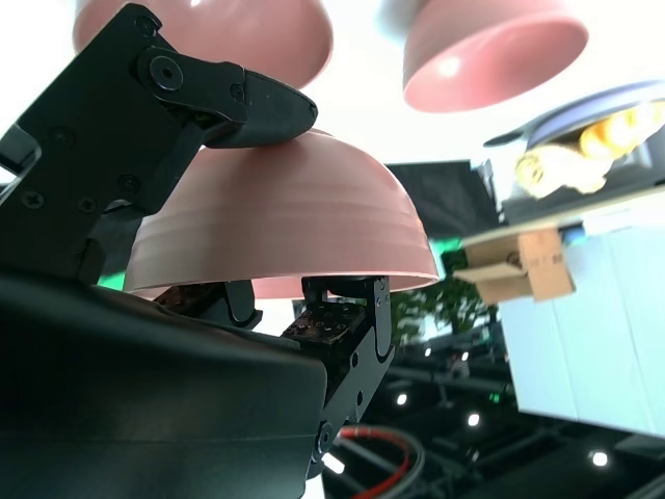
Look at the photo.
Find the depth of the spot at <67, 212>. Roughly is fine. Answer: 63 mm
Depth to the held bowl near <282, 224>, please. Roughly is fine. If it isn't there, say unknown. Answer: 105 mm
depth from camera for the spot at <301, 426>
Roughly is fine. Answer: 82 mm
